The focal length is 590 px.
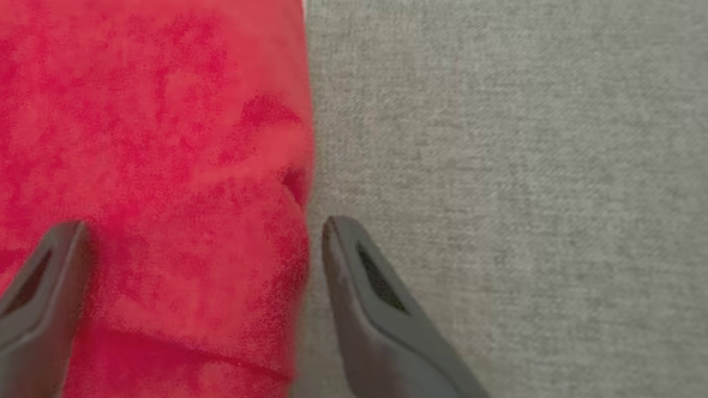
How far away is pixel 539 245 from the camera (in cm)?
12.3

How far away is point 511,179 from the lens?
5.17 inches

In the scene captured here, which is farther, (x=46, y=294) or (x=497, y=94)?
(x=497, y=94)

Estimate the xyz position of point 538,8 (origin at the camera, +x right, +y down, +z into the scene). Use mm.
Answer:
(45, -48, 161)

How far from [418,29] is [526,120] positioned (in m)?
0.038

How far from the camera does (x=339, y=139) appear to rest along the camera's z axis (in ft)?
0.450

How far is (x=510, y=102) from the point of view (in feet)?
0.469

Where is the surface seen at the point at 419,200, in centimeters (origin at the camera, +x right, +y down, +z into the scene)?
(1.3, 0.0, 12.9)

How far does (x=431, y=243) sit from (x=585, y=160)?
3.8 cm

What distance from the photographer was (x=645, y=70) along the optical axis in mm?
149

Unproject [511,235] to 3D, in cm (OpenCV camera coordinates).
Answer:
(3.0, 0.7, 12.4)

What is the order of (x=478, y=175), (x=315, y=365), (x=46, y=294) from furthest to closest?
(x=478, y=175) > (x=315, y=365) > (x=46, y=294)

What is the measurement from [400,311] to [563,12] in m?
0.103

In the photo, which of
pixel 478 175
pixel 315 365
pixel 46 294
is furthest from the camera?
pixel 478 175

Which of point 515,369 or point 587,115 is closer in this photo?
point 515,369

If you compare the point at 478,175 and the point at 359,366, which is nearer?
the point at 359,366

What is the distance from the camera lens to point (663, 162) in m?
0.134

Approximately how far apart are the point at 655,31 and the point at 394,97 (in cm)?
6.4

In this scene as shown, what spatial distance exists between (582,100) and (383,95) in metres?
0.043

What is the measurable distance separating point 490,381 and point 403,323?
0.095 feet

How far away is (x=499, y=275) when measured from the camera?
12.0 centimetres

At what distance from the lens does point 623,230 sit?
0.125 m

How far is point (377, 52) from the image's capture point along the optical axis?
15.3 cm
